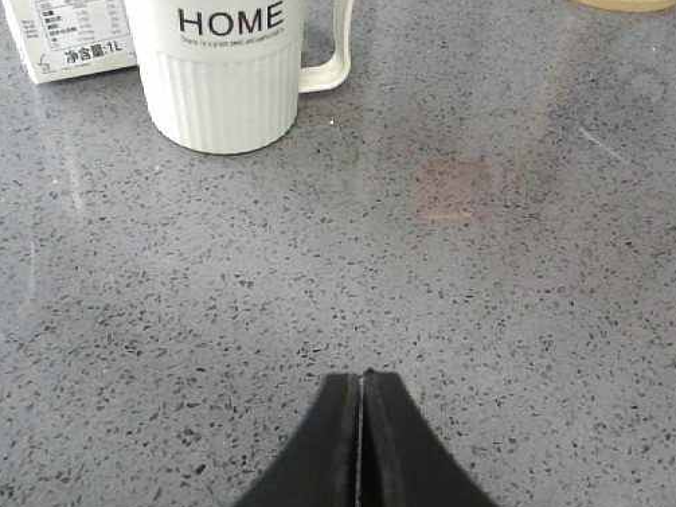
the depth at pixel (303, 301) (mm)? -> 278
please estimate depth for the milk at (62, 15)
I need it in mm. -> 324
Need to know if pixel (2, 371) is further from the camera than pixel (273, 129). -> Nope
Tell me the distance from the viewpoint to pixel (582, 73). I need it in mm. -> 410
What's the distance to pixel (542, 131) from the camera position (mm)? -> 369
How far from pixel (542, 131) is pixel (2, 371) (mm)? -> 289
Which is the closer of the two, pixel (604, 257) or pixel (270, 422)? -> pixel (270, 422)
